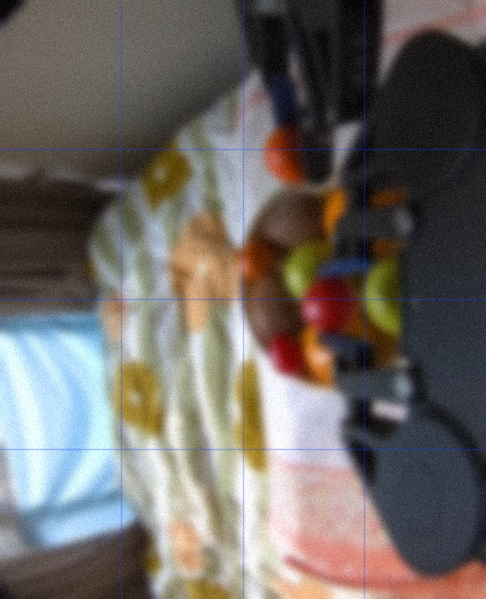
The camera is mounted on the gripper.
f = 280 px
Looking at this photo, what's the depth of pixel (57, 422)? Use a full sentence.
In camera coordinates, pixel (57, 422) has a depth of 0.978 meters.
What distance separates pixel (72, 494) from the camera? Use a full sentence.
In camera coordinates, pixel (72, 494) has a depth of 0.905 meters.
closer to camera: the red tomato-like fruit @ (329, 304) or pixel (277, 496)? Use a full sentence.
Of the red tomato-like fruit @ (329, 304) and pixel (277, 496), nearest the camera position is the red tomato-like fruit @ (329, 304).
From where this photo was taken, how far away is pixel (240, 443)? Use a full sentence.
The range from the camera to pixel (240, 443) is 0.578 meters.
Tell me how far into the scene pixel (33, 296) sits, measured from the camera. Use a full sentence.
Pixel (33, 296) is at a depth of 0.832 meters.
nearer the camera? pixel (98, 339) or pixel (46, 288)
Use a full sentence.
Of pixel (98, 339) and pixel (46, 288), the camera is closer to pixel (46, 288).
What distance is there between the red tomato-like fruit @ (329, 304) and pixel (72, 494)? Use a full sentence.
Going straight from the red tomato-like fruit @ (329, 304) to pixel (72, 494) covers 1.555 meters.
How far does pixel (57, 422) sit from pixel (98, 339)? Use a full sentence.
Between pixel (98, 339) and pixel (57, 422), the distance is 0.487 meters.
